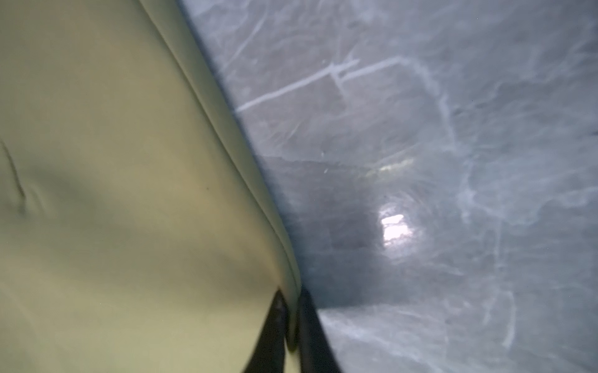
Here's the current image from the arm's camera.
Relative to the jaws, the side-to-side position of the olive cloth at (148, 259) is 6.1 cm left.
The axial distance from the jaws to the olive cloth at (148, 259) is 0.6 cm.
